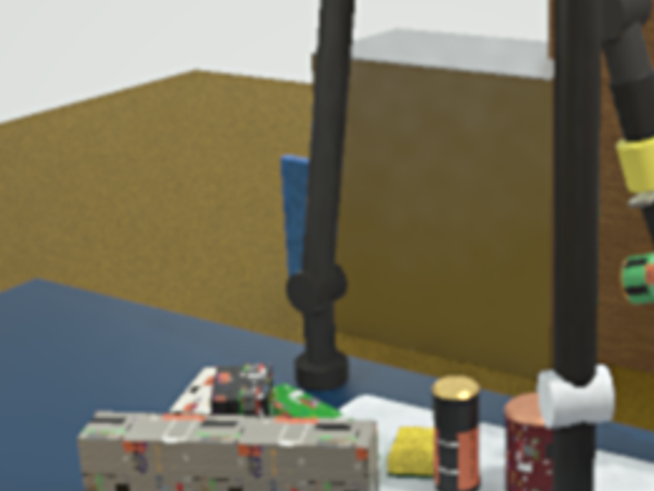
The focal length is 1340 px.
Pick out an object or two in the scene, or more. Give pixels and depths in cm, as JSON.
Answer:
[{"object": "sponge", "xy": [412, 454], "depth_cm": 156.5}]

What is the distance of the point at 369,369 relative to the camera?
186.9 centimetres

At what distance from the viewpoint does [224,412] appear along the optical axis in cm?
141.4

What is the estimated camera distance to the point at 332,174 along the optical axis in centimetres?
170.8

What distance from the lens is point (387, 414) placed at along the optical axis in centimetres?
172.8

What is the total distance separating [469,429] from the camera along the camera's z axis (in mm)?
1480

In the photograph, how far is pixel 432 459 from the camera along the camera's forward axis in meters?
1.550

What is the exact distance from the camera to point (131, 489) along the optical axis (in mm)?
1341
